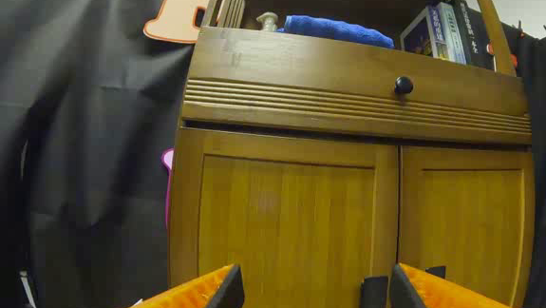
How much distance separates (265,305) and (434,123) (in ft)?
1.10

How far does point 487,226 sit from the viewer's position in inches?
13.78

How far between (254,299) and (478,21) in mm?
759

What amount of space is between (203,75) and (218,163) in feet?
0.40

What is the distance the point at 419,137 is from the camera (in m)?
0.35

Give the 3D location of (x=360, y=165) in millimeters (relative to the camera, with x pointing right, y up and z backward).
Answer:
(102, -17, -347)

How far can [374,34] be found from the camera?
41.2 centimetres

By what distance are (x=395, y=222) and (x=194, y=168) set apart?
0.809ft

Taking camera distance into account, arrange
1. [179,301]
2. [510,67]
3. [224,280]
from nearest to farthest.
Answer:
[179,301] → [224,280] → [510,67]

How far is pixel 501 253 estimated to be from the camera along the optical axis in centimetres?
34.4

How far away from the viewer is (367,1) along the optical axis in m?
0.70

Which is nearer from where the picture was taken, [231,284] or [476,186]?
[231,284]

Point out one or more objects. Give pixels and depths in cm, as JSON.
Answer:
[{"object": "blue cloth", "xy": [338, 30], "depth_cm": 39.9}, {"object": "round knob", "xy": [404, 86], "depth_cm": 34.8}]

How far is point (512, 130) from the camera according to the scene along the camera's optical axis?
1.204ft

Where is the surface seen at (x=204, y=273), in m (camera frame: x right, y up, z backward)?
(-0.080, -0.151, -0.311)

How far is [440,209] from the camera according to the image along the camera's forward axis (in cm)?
34.7

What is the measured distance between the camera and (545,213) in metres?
0.75

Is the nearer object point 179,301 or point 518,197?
point 179,301
